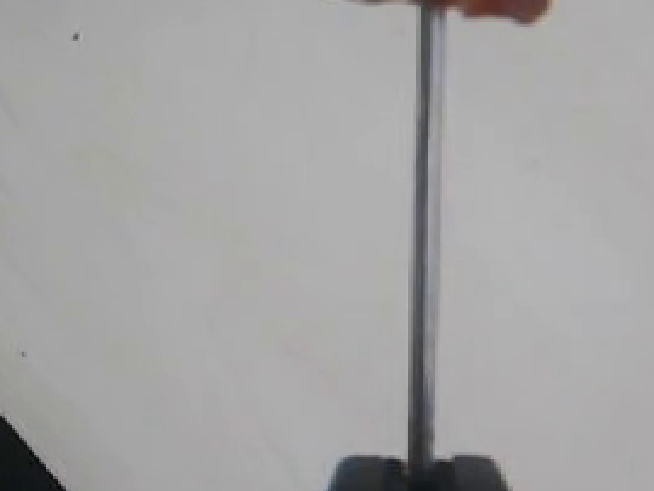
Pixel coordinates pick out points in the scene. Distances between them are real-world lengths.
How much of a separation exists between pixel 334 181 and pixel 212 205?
33 mm

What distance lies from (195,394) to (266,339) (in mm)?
25

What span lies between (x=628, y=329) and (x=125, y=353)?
12.8 cm

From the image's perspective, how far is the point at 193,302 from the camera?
300mm

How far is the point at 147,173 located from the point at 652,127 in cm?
12.5

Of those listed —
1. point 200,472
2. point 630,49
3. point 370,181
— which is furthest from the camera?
point 200,472

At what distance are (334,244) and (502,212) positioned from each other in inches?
1.65

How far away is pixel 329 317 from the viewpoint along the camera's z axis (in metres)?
0.286

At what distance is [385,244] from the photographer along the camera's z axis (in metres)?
0.278

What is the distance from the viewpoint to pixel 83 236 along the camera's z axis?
1.021 feet

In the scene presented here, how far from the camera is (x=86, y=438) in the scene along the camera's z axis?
316mm

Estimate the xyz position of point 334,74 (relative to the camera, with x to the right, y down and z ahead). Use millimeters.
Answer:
(2, -40, 279)

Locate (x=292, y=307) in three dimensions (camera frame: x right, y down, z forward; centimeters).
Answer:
(-0.8, 1.5, 28.9)

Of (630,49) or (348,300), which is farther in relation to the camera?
(348,300)

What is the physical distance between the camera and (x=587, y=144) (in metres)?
0.257

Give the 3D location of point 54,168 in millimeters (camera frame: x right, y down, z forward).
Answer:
(-69, -20, 313)

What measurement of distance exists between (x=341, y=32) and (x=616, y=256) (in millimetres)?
81

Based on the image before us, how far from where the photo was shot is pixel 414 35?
0.270 meters

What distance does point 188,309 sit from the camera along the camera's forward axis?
11.85 inches

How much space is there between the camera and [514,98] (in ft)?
0.861

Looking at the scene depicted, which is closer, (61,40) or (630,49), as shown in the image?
(630,49)

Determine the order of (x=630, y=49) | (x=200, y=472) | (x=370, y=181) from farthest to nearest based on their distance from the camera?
1. (x=200, y=472)
2. (x=370, y=181)
3. (x=630, y=49)

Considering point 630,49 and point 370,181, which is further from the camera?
point 370,181
